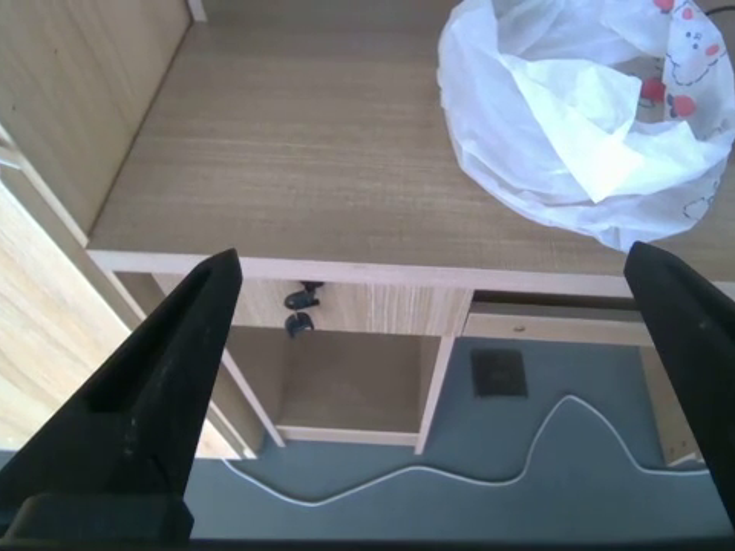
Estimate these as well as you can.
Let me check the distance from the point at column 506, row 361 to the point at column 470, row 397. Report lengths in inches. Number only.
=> 4.6
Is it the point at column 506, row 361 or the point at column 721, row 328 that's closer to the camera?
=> point at column 721, row 328
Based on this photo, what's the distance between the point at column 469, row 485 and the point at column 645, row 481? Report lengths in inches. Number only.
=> 13.8
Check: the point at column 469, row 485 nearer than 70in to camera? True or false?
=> True
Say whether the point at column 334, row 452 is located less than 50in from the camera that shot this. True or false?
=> True
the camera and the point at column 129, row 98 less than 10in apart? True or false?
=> False
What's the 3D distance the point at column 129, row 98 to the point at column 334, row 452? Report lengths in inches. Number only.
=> 29.2
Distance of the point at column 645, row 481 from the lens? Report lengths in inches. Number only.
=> 37.5
